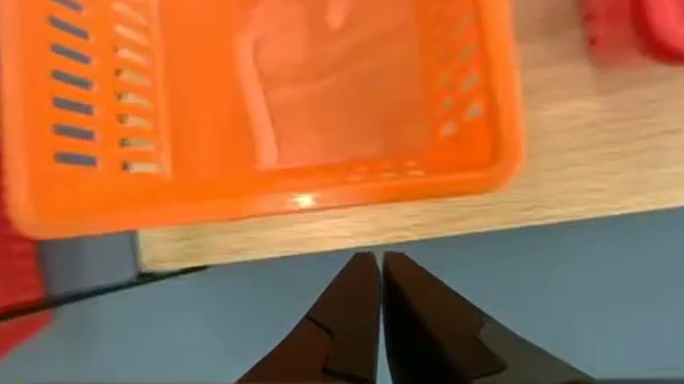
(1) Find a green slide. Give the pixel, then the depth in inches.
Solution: I can't spot any green slide.
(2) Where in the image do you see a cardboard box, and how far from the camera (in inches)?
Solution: I can't tell, because I don't see any cardboard box.
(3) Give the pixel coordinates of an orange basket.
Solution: (258, 54)
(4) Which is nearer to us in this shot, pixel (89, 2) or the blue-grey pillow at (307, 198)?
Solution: I can't find the blue-grey pillow in this picture.
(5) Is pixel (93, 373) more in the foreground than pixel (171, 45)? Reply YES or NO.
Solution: NO
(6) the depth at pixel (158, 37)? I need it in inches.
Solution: ~7.2 in
